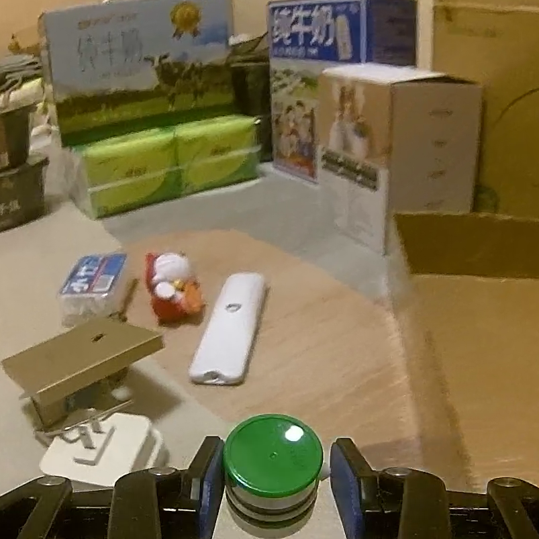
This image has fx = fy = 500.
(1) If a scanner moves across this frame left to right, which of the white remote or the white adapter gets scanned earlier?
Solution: the white adapter
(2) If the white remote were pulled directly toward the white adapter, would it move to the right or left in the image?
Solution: left
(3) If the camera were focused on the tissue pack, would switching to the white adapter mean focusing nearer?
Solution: yes
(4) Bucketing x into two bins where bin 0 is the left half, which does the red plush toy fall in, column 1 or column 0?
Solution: column 0
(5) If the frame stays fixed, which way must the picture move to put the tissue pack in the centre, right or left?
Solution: right
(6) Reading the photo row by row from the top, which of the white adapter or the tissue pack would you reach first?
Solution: the tissue pack
